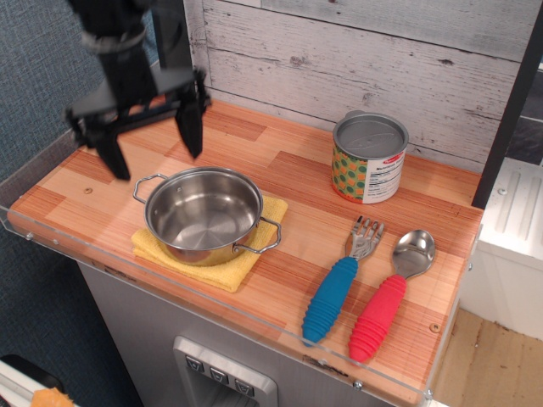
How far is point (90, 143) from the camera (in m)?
0.365
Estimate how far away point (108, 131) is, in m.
0.360
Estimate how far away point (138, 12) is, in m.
0.315
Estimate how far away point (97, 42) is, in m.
0.318
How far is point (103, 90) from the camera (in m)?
0.364
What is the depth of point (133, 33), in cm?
32.1
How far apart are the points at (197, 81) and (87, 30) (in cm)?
8.3
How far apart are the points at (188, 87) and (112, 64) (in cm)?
6.3
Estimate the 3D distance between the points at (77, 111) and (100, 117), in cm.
2.5
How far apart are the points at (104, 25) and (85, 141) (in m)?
0.087
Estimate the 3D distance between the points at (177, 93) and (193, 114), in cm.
2.3
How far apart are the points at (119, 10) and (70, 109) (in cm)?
8.3
